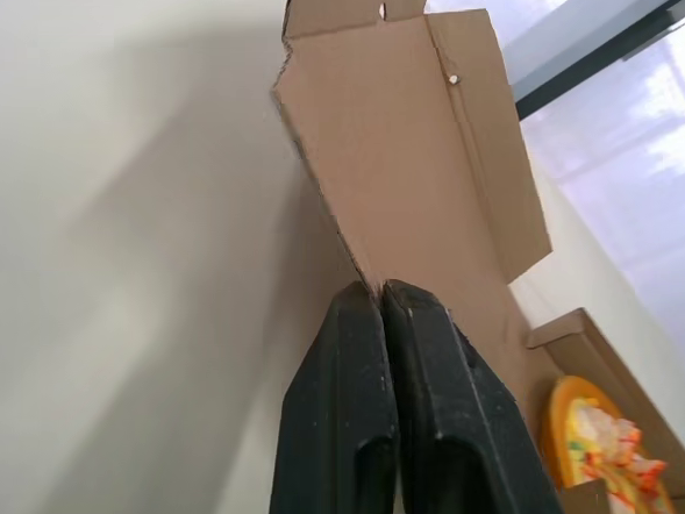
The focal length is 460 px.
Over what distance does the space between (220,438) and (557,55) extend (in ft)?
2.786

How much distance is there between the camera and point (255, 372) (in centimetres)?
12.7

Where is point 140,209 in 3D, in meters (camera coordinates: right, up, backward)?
(-0.057, 0.013, -0.128)

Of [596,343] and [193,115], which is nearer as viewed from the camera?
[193,115]

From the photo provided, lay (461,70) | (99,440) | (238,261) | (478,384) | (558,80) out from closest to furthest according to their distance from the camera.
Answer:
(478,384), (99,440), (238,261), (461,70), (558,80)

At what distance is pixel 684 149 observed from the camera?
799 mm

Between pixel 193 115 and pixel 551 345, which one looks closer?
pixel 193 115

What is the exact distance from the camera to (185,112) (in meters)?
0.161

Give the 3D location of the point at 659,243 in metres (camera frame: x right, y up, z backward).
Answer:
(0.607, 0.026, -0.866)

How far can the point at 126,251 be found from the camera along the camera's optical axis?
0.118 m

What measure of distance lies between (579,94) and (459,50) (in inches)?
26.08

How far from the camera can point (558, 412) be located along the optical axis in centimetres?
25.2

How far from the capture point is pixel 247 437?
11.5 centimetres

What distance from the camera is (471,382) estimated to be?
6.4 centimetres

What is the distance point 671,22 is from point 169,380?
2.926ft

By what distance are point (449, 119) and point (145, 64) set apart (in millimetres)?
169

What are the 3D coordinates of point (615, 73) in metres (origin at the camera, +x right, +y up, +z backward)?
(0.466, 0.313, -0.768)

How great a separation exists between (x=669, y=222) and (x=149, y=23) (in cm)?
96.6

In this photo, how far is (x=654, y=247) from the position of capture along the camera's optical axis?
869 millimetres

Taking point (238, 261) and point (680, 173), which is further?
point (680, 173)

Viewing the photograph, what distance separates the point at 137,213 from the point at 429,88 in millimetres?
173

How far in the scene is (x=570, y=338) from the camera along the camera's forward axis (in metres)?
0.299

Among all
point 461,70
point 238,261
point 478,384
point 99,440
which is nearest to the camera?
point 478,384
